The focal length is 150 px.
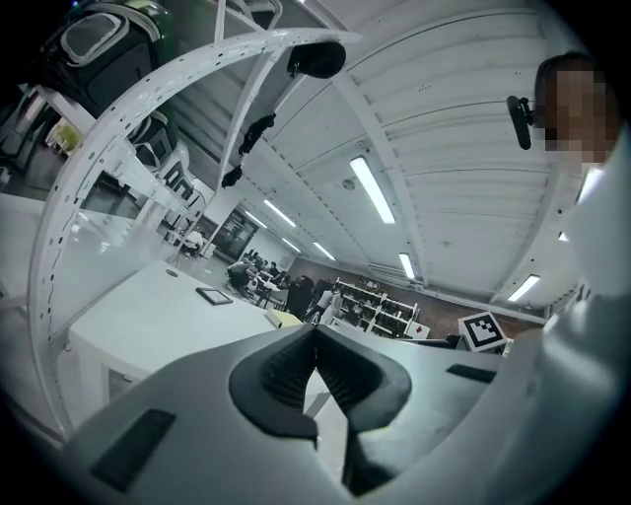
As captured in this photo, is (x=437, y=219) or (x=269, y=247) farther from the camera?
(x=269, y=247)

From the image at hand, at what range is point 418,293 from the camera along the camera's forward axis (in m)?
3.813

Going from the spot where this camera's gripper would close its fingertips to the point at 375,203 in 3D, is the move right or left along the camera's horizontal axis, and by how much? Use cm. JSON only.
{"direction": "right", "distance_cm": 87.9}

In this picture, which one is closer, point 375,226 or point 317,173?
point 317,173

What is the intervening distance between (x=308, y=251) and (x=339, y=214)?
1.976 m

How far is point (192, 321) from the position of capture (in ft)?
1.065

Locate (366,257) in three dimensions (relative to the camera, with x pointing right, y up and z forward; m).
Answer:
(1.723, -0.191, 4.732)

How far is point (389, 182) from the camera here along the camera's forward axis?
197.3 centimetres

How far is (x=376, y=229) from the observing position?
323.0 cm

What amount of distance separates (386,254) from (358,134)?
10.653 feet

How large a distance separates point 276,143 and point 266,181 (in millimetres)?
1435

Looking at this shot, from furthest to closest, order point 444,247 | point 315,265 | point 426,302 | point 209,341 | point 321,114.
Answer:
point 315,265
point 426,302
point 444,247
point 321,114
point 209,341

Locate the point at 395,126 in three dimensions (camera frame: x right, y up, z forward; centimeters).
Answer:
(90.7, 139.0, 123.2)

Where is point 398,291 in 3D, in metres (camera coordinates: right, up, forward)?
(2.614, -1.213, 4.143)

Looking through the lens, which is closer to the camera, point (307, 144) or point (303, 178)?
point (307, 144)

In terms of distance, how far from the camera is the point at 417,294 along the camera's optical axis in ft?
12.497

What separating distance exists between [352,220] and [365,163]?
1953mm

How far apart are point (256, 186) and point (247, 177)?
0.408 metres

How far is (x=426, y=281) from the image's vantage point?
363.0cm

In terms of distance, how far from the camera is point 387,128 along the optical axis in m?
1.299

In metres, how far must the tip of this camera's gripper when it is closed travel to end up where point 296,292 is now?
1.830

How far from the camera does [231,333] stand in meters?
0.396

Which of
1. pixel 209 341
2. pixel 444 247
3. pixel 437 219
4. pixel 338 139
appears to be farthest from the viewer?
pixel 444 247

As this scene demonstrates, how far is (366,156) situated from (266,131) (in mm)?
1769

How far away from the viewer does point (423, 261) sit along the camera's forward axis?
2.987m

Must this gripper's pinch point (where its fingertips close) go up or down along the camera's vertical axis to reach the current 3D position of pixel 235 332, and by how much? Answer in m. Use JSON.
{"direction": "down", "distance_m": 0.208}

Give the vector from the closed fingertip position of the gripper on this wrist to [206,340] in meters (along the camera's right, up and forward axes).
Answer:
(-0.276, -0.169, 0.183)
